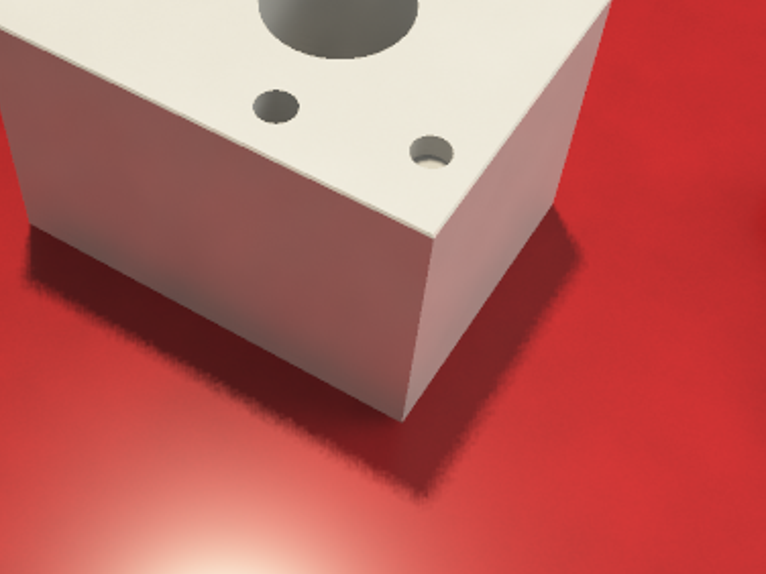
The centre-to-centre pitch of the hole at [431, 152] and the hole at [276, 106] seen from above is 3 centimeters.
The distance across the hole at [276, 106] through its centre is 1 centimeter.
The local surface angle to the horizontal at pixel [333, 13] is 90°.
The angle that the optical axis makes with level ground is 53°.
